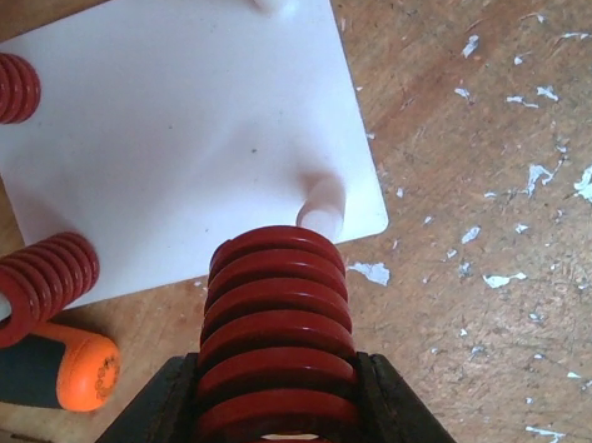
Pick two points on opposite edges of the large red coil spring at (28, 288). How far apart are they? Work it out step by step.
Physical span ≈ 2.8 cm
Edges: (13, 253), (43, 321)
Span in pixels = √((43 − 13)² + (321 − 253)²) = 74 px
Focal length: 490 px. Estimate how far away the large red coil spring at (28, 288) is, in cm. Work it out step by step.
Depth = focal length × physical span ÷ span in pixels = 490 × 2.8 ÷ 74 = 18.5 cm
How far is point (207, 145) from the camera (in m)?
0.20
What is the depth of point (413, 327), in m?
0.21
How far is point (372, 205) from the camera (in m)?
0.19
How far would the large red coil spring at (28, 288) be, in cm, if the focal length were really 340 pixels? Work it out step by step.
Depth = focal length × physical span ÷ span in pixels = 340 × 2.8 ÷ 74 = 12.9 cm
